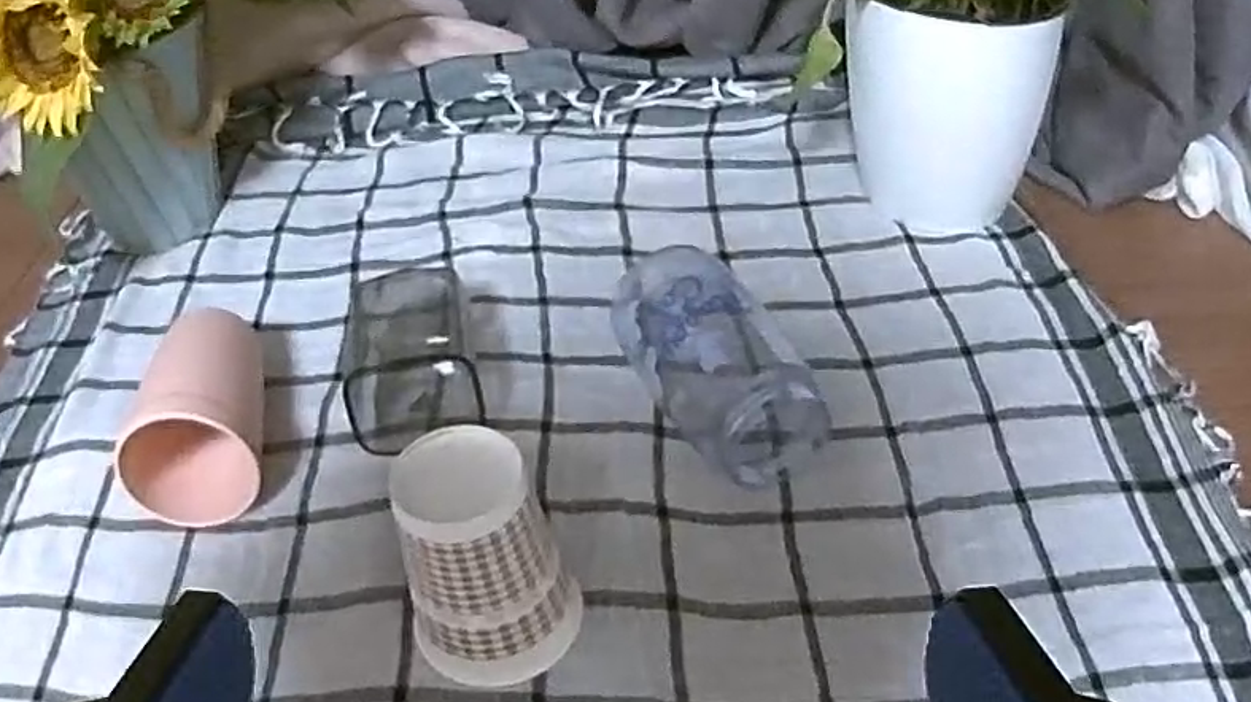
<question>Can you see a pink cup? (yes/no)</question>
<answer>Yes.</answer>
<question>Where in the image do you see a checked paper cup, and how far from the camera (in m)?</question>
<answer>(482, 561), 0.348 meters</answer>
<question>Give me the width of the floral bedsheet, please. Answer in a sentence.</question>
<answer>No floral bedsheet in view, so I can't say.</answer>
